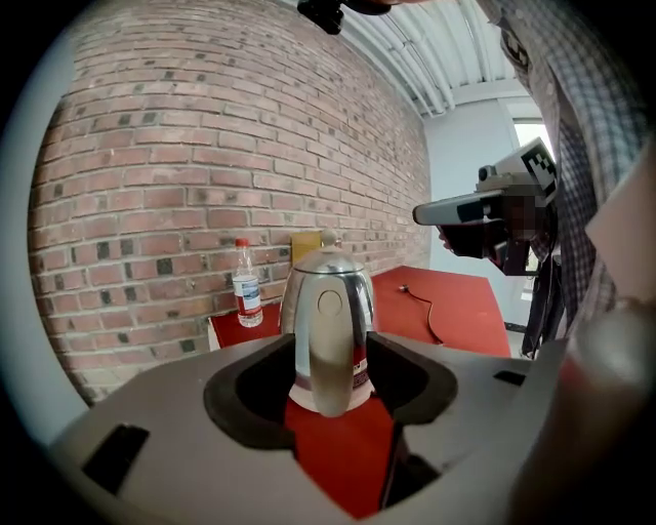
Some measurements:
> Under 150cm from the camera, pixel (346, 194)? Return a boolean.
true
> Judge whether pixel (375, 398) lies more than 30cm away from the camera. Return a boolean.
false
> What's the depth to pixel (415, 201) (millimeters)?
1249mm
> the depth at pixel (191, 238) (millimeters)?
316mm
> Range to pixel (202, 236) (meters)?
0.334m
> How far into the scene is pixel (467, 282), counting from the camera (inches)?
26.0in
